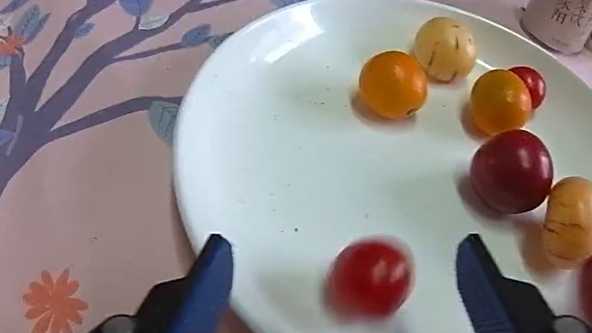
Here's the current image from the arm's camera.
Suppose a depth-based mist overlay is applied to the picture. Which of the tan round fruit at (445, 45) or the red tomato at (371, 276) would be hidden more by the mist? the tan round fruit
If the camera focused exactly on the tan round fruit at (445, 45), would the red tomato at (371, 276) be blurred because it lies in front of the focus or behind the focus? in front of the focus
If the tan round fruit at (445, 45) were pushed sideways toward the image's middle, would it go left or right? left
